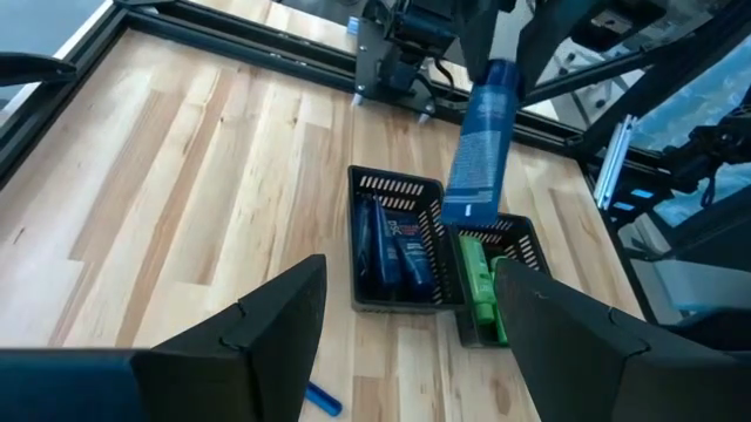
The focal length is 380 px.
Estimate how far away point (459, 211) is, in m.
0.226
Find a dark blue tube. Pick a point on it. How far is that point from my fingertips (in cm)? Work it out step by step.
Where the fingertips would meet: at (413, 280), depth ~ 11.0 cm
Dark blue tube: at (478, 168), depth ~ 22.2 cm
Forward = object depth - fingertip depth = 22.2 - 11.0 = 11.2 cm
Right of the fingertips ~ 4.9 cm
Down from the fingertips ~ -4.6 cm
Distance = sqrt(forward**2 + right**2 + down**2) = sqrt(11.2**2 + 4.9**2 + (-4.6)**2) = 13.1 cm
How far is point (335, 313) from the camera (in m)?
0.364
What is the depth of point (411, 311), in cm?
36.4
